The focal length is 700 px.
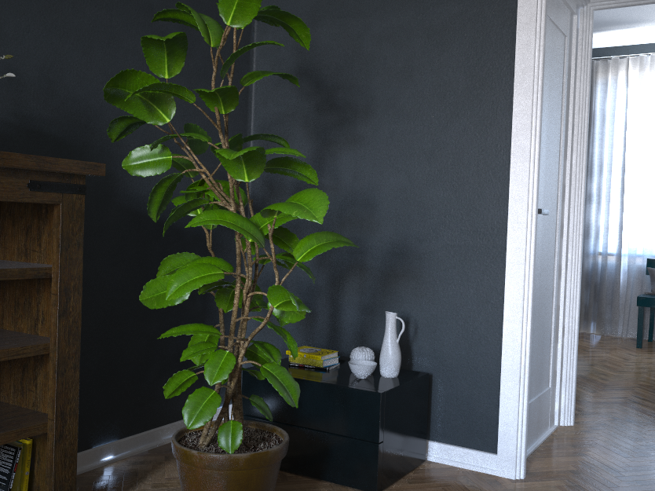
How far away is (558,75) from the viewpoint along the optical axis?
3368 mm

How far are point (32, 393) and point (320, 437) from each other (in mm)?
1068

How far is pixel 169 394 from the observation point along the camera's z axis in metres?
2.29

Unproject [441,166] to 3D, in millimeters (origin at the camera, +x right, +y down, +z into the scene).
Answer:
(497, -345, 3018)

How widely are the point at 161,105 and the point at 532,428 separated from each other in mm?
2213

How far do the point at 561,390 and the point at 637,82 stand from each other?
171 inches

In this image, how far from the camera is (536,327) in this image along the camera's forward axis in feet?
10.6

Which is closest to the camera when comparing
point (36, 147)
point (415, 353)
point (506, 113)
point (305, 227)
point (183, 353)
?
point (183, 353)

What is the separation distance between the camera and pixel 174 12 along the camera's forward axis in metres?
2.28

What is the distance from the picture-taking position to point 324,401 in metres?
2.71

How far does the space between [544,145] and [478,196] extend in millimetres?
522

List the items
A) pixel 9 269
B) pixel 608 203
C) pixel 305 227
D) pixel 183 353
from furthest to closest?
1. pixel 608 203
2. pixel 305 227
3. pixel 183 353
4. pixel 9 269

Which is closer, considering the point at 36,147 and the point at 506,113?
the point at 36,147

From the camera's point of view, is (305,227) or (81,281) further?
(305,227)

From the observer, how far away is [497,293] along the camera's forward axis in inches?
114

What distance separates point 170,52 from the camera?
2.38 meters

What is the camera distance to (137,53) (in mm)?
2892

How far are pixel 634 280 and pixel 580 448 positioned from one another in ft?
13.3

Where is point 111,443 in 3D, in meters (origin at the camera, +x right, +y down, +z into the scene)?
(-0.88, 0.81, 2.87)

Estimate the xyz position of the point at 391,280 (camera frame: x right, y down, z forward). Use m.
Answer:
(0.29, 0.16, 3.15)

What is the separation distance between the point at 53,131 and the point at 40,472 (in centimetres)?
119

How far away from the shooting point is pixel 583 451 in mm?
3224
